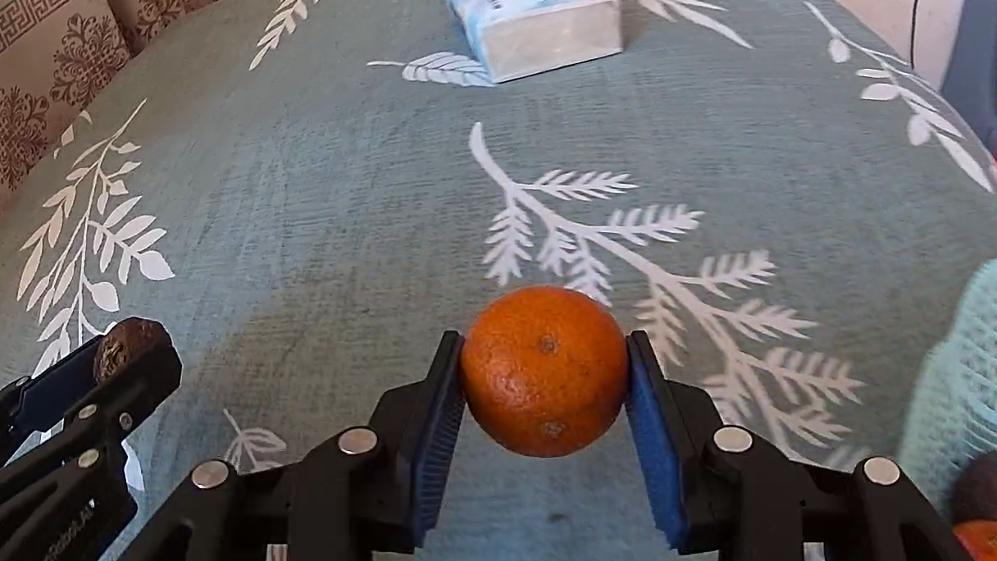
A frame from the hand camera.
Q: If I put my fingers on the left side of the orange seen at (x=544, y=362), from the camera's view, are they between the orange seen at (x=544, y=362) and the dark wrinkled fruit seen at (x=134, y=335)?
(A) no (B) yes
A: B
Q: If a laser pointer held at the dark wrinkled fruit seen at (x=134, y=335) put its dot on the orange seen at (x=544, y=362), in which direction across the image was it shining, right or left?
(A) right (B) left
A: A
